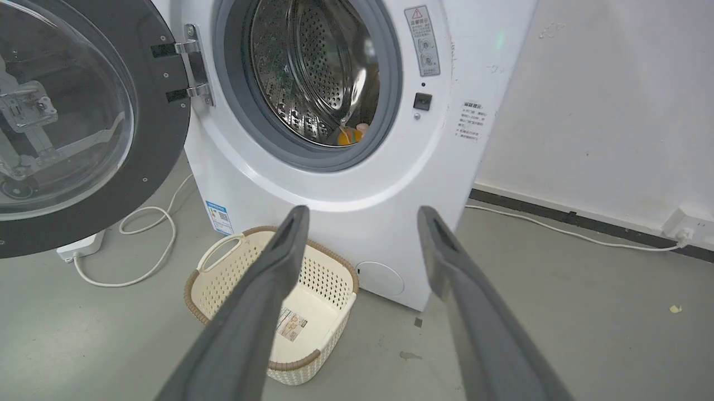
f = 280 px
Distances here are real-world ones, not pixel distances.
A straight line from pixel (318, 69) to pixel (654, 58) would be 33.6 inches long.
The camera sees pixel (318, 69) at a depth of 31.6 inches.
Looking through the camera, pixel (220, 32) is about 17.4 inches away.
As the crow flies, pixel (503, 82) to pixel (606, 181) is 30.2 inches.
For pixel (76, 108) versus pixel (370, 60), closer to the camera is pixel (76, 108).
